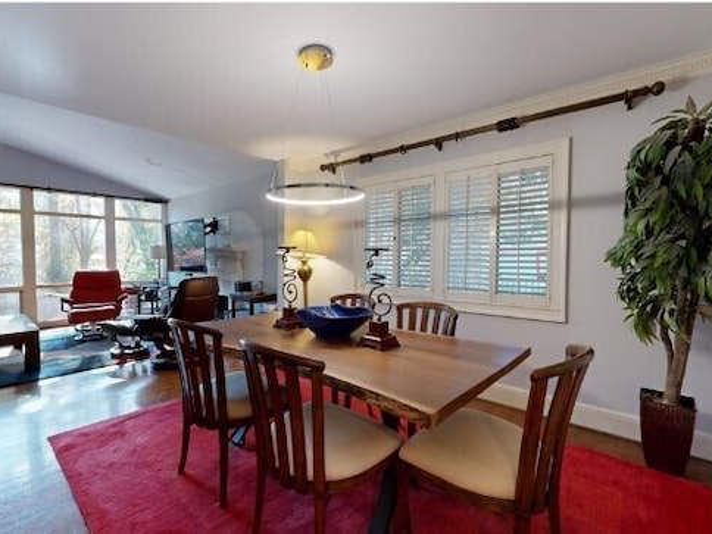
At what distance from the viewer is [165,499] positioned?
1755mm

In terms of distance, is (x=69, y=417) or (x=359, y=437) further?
(x=69, y=417)

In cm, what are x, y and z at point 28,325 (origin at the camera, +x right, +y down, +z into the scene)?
(-357, 64, 376)

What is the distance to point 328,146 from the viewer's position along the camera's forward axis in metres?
3.91

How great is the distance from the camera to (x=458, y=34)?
2078 mm

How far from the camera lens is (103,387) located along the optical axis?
10.4 ft

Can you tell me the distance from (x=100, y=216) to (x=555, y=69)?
750 cm

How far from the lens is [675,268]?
199 centimetres

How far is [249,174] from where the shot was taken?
5556 mm

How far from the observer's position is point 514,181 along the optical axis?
297cm

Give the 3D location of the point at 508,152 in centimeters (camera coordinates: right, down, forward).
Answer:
(116, -89, 298)

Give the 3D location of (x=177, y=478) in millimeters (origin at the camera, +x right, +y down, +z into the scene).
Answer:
(-964, 1134, 1915)

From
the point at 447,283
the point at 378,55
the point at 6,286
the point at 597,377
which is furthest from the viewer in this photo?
the point at 6,286

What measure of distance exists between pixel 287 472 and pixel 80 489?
50.2 inches

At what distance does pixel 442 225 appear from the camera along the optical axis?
131 inches

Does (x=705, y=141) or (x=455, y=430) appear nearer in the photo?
(x=455, y=430)

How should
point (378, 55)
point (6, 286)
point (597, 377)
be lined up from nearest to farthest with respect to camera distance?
point (378, 55), point (597, 377), point (6, 286)

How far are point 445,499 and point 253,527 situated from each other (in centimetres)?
91

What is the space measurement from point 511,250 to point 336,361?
197 centimetres

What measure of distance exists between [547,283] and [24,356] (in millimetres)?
5185

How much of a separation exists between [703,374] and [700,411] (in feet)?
0.73

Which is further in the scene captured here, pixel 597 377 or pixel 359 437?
pixel 597 377

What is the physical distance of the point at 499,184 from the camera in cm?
303
